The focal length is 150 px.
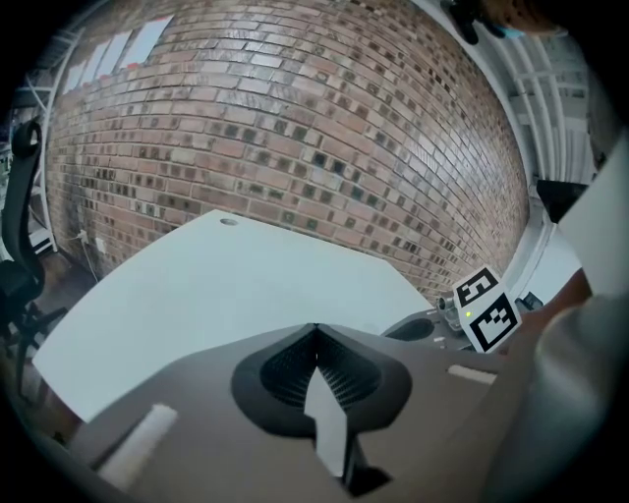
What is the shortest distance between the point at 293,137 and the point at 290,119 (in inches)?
2.51

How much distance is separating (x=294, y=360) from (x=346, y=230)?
22.82 inches

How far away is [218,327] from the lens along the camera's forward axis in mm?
150

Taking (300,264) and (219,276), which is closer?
(219,276)

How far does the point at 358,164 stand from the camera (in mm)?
499

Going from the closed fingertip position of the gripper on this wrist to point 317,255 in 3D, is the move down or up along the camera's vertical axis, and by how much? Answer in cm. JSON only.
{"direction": "up", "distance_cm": 3.7}

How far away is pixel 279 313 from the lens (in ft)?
0.687

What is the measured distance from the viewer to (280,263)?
0.334 m

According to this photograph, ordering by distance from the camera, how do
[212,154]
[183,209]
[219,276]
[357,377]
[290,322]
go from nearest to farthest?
[357,377] → [290,322] → [219,276] → [212,154] → [183,209]

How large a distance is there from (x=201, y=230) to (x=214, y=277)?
0.618 ft

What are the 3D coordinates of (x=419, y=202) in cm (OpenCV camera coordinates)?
(51.0, -23.0, 60.7)

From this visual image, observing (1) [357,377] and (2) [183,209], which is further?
(2) [183,209]

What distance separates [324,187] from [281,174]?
162 millimetres

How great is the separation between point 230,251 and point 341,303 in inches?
10.15

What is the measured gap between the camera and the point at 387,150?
1.592 ft

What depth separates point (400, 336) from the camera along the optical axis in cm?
18.7

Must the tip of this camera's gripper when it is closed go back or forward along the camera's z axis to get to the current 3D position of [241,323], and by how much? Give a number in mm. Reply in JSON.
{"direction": "forward", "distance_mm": 59}

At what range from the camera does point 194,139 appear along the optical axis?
0.359 metres

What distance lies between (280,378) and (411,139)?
2.619 ft

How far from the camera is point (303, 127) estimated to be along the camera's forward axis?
1.364ft

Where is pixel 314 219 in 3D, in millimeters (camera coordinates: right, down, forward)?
(3, -121, 571)

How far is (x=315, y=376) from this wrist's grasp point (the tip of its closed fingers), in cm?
10.2

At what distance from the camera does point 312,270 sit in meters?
0.360

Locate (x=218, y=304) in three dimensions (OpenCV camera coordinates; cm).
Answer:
(-13.1, 7.4, 17.9)

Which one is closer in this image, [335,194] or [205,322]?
[205,322]

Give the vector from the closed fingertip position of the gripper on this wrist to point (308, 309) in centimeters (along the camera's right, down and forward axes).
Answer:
(-1.6, 4.7, 12.8)

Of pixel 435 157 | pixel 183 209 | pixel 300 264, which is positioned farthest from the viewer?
pixel 435 157
